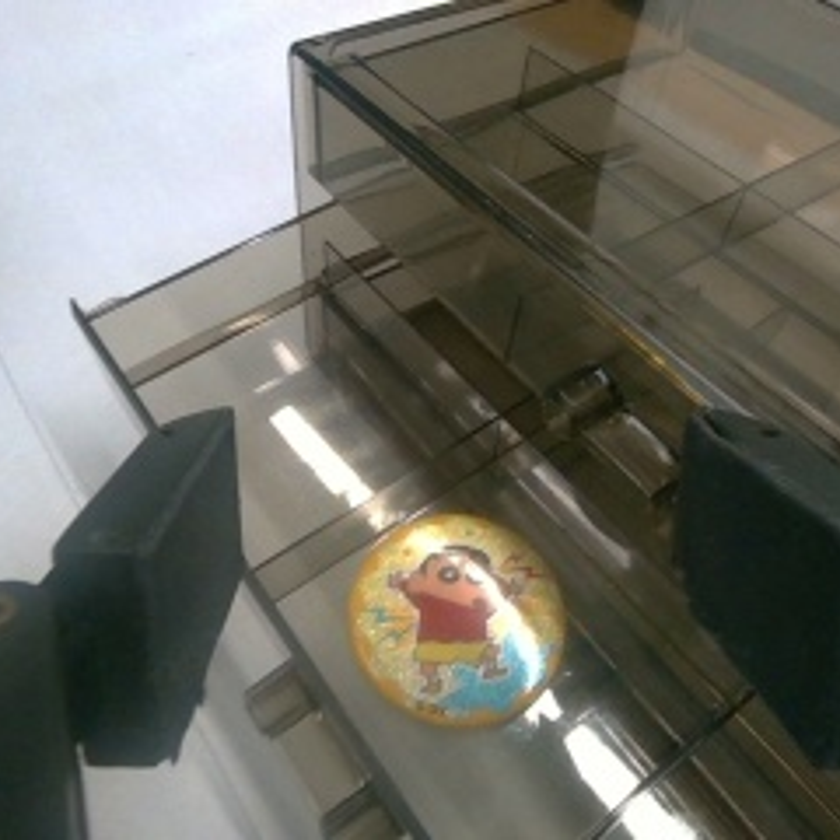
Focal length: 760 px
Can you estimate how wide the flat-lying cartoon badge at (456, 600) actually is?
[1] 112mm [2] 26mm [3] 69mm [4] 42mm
4
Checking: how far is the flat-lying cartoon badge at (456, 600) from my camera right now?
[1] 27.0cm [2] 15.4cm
2
